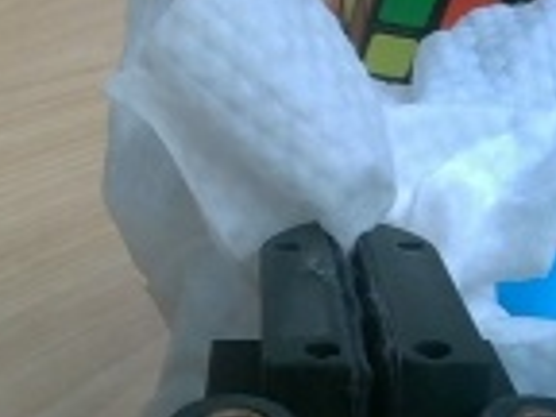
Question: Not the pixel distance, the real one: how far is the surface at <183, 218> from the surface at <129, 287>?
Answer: 10.2 centimetres

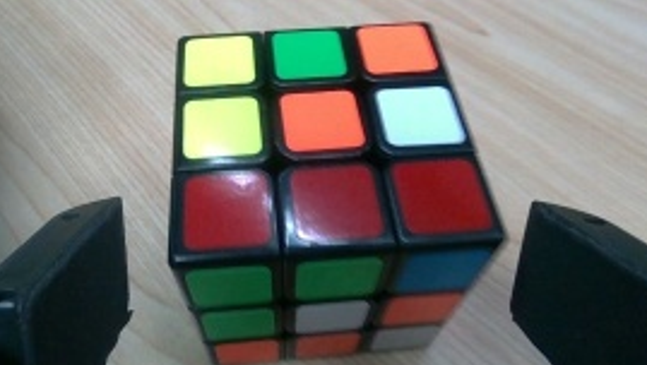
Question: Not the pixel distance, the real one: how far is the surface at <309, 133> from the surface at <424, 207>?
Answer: 2.5 centimetres

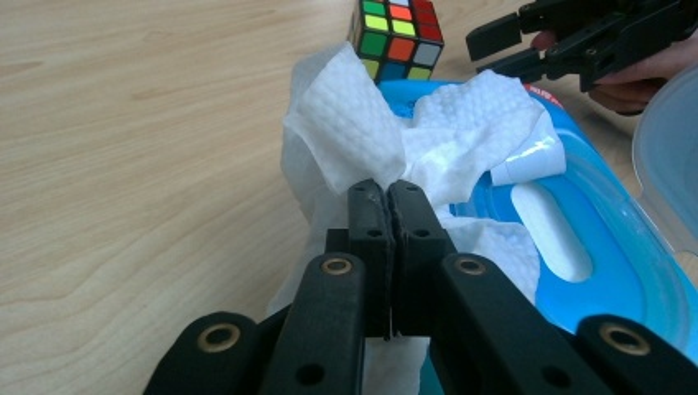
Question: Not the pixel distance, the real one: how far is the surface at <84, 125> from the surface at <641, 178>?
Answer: 29.7 centimetres

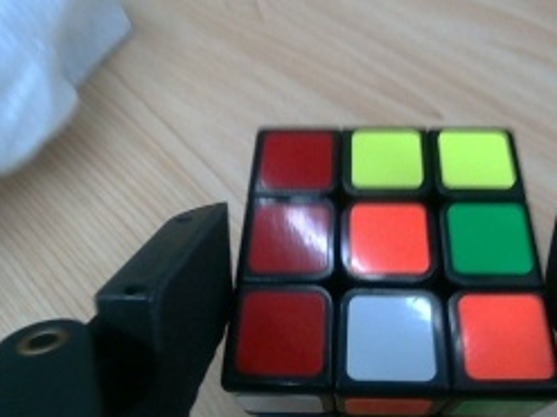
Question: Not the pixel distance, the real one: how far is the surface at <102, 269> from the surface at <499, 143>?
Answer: 12.2 centimetres

